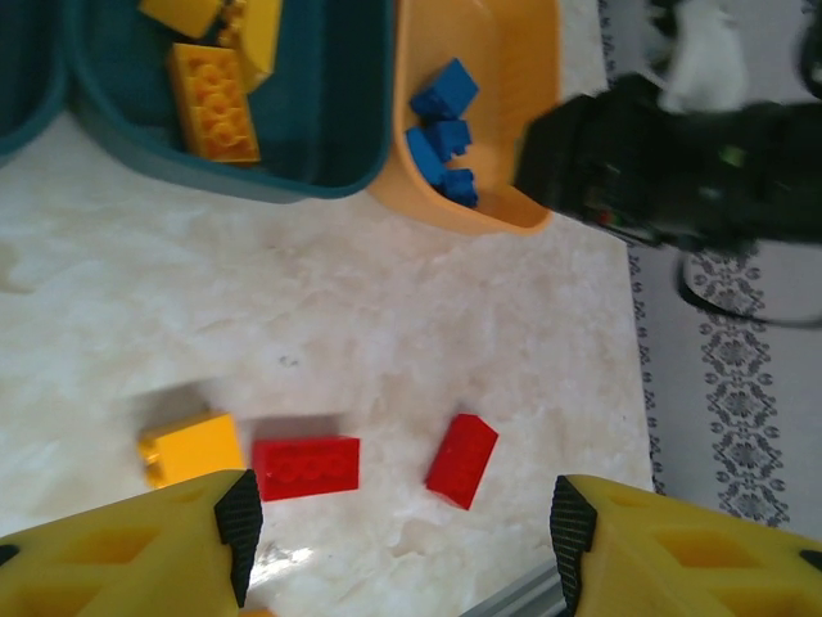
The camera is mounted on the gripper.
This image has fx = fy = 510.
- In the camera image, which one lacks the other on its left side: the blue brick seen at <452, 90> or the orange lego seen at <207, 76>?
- the orange lego
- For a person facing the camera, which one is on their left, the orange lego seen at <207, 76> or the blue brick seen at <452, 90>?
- the blue brick
